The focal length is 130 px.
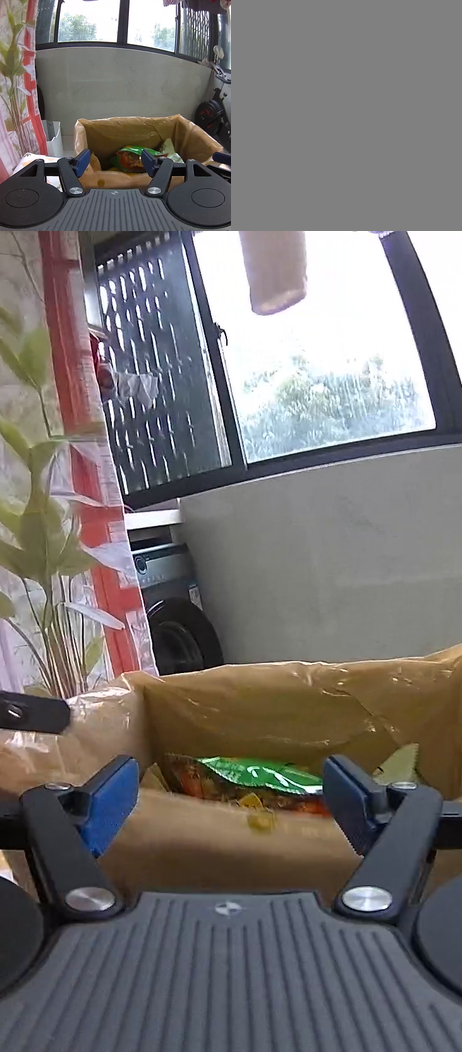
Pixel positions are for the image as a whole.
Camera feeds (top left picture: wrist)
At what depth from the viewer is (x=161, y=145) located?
379 mm

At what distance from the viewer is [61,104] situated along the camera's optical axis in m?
1.32

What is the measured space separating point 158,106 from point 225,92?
88.9 cm

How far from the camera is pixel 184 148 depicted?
33.4 centimetres

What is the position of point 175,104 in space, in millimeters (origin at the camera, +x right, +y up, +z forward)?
(782, 148, 1616)

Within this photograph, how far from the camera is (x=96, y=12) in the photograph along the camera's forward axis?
113.4 cm

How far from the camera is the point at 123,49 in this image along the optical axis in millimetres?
1234

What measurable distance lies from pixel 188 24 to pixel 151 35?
0.72 meters

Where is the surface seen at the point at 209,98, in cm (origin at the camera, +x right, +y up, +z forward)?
(137.0, 25.7, 157.0)

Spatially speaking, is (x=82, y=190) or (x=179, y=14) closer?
(x=82, y=190)

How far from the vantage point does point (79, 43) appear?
122.1 centimetres

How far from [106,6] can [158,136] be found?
1.50 m

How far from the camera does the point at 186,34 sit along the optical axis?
1.44m

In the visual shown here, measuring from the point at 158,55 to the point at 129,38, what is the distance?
37.8cm

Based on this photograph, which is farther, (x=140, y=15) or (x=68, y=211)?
(x=140, y=15)

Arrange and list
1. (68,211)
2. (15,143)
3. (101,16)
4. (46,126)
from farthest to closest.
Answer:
(101,16)
(46,126)
(15,143)
(68,211)

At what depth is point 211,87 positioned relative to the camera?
151.6 cm
